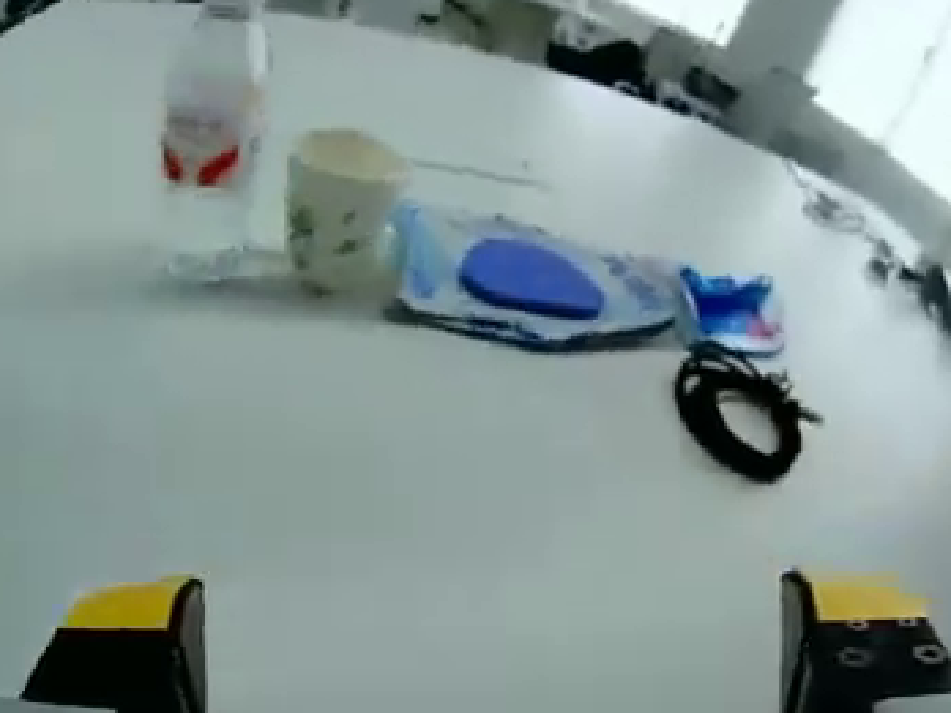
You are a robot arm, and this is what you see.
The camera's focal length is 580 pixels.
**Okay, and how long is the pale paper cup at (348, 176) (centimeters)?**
around 9.7cm

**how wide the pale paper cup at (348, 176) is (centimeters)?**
around 5.9cm

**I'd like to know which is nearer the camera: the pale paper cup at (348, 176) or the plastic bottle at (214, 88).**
the plastic bottle

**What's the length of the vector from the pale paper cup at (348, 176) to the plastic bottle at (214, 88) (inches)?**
around 3.4in

